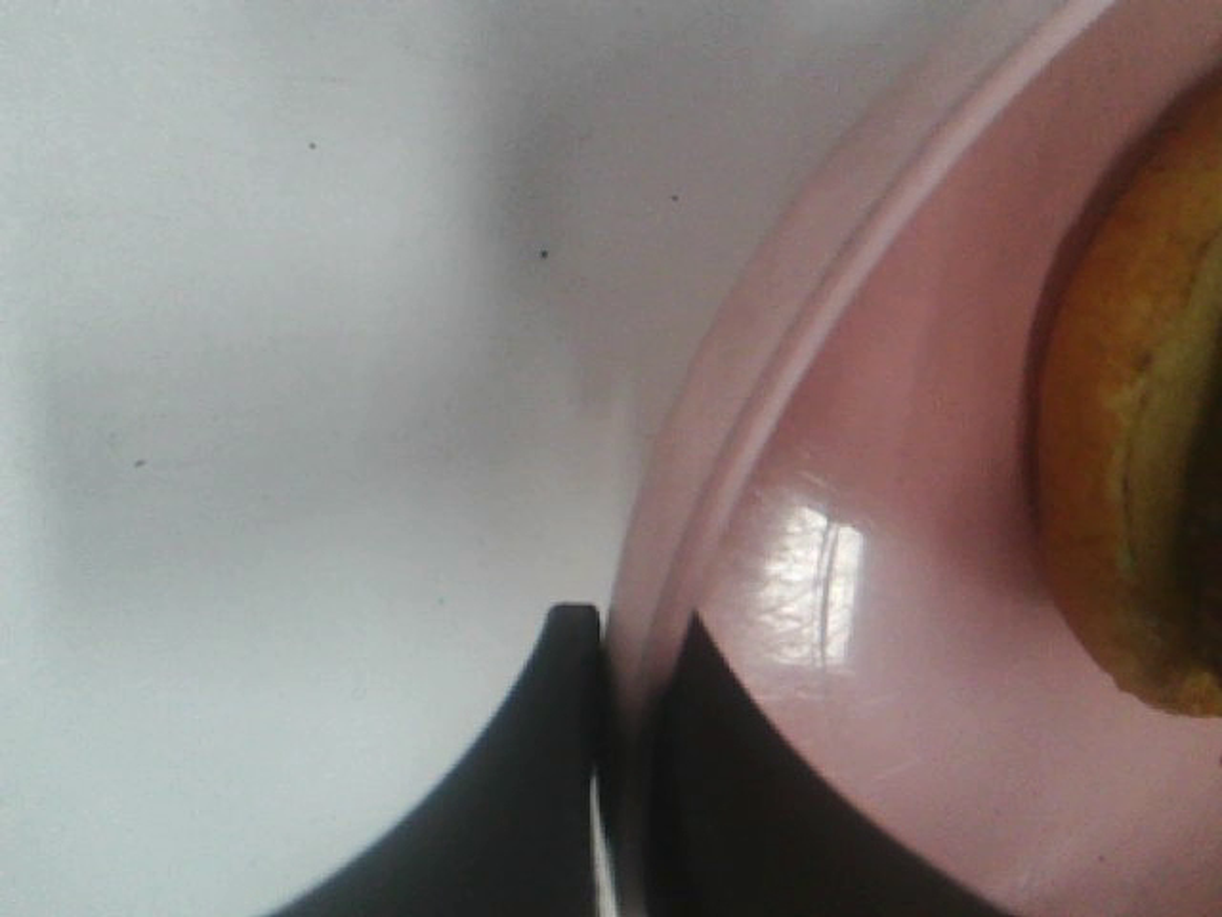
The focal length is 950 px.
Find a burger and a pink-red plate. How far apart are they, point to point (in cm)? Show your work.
Burger: at (1140, 428), depth ≈ 11.9 cm
Pink-red plate: at (900, 575), depth ≈ 12.9 cm
Offset in the image plane ≈ 3.3 cm
Depth offset = 12.9 - 11.9 = 1.0 cm
Distance = sqrt(offset in the image plane^2 + depth offset^2) = sqrt(3.3^2 + 1.0^2) = 3.4 cm
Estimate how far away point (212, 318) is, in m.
0.137
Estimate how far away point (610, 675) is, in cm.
10.6
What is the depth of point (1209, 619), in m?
0.125
